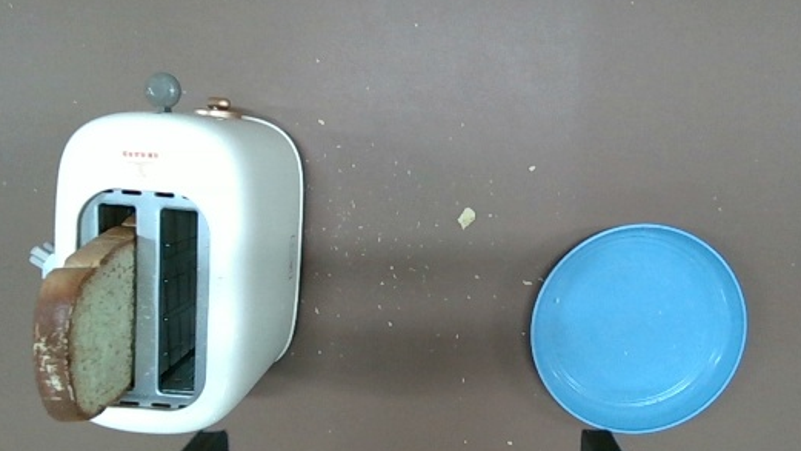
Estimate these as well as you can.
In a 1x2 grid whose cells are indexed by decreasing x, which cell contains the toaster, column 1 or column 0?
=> Column 1
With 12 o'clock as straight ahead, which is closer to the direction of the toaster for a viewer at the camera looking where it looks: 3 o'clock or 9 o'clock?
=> 9 o'clock
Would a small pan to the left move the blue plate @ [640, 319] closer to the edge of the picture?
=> Yes
